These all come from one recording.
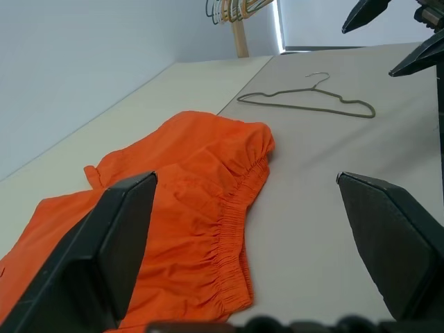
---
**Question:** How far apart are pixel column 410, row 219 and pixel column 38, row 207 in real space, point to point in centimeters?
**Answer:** About 46.6 cm.

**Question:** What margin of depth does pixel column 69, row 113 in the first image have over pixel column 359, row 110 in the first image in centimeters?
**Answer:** About 22.9 cm.

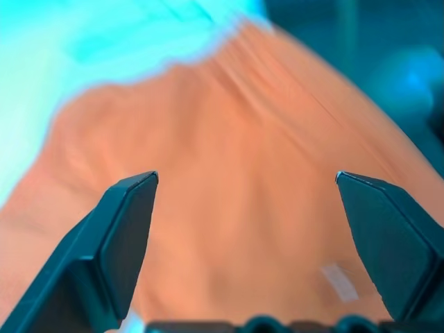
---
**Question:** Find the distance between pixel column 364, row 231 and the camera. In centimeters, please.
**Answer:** About 8.8 cm.

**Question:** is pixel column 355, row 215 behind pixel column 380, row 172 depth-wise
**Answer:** No.

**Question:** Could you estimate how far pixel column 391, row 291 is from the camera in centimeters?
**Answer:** About 7.4 cm.

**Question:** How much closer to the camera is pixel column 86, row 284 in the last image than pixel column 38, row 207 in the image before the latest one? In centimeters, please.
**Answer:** 34.3 cm.

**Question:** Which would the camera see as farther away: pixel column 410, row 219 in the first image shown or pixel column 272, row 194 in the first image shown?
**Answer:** Pixel column 272, row 194 in the first image shown.

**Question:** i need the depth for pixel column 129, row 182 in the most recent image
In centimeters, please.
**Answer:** About 8.8 cm.

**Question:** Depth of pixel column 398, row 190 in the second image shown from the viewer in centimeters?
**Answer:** About 8.0 cm.

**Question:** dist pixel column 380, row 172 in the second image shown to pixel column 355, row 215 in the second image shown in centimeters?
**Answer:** About 13.0 cm.

